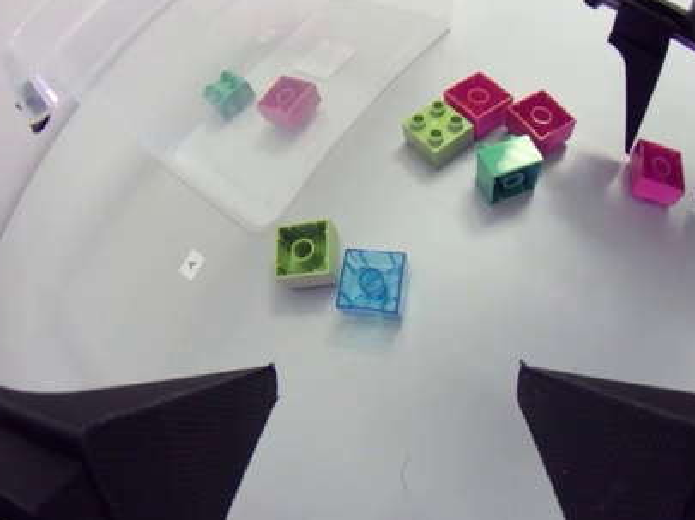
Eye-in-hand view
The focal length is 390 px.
**Question:** narrower than 1 centimetre, the blue brick at (373,282)? Yes or no?
**Answer:** No.

**Question:** Compute the depth of the lime brick at (306,253) in camera coordinates.
**Answer:** About 21.5 centimetres.

**Question:** the depth at the blue brick at (373,282)?
**Answer:** About 19.5 centimetres.

